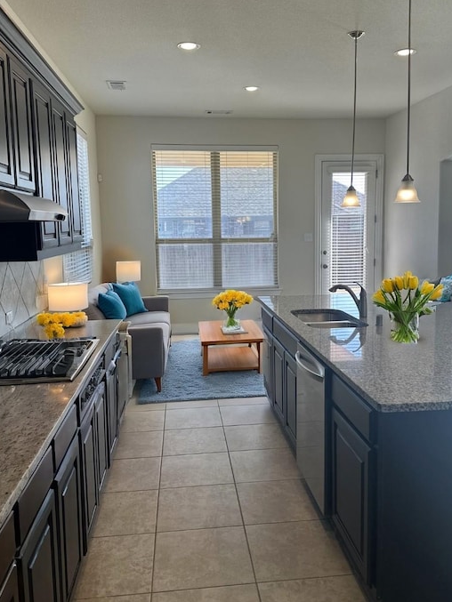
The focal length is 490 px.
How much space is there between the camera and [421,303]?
2.36 m

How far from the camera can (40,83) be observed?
277 cm

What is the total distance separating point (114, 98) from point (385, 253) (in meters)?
4.16

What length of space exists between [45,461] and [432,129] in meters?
5.44

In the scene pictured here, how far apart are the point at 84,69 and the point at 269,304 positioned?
2.75 m

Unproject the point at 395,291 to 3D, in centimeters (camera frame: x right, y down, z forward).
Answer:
(83, -5, 238)

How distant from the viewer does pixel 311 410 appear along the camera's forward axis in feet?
8.35

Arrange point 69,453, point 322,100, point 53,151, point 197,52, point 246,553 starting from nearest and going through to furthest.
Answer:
1. point 69,453
2. point 246,553
3. point 53,151
4. point 197,52
5. point 322,100

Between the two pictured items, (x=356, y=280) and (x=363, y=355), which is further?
(x=356, y=280)

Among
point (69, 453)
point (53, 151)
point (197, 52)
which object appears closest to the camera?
point (69, 453)

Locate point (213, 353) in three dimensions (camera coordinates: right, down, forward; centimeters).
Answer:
(-13, 59, 560)

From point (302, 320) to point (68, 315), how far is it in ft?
5.25

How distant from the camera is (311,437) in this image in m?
2.58

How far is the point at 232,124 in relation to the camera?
6623 mm

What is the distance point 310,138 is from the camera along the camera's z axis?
6752mm

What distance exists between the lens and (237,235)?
6868 mm

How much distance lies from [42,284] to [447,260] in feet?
14.3

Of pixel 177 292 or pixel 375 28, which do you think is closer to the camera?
pixel 375 28

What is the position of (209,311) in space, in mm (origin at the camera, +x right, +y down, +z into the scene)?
(-226, 145, 6914)

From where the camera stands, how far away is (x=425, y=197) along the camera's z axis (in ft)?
18.9

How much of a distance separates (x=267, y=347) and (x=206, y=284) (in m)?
3.08

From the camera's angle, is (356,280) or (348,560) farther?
(356,280)

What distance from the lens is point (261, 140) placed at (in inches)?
264
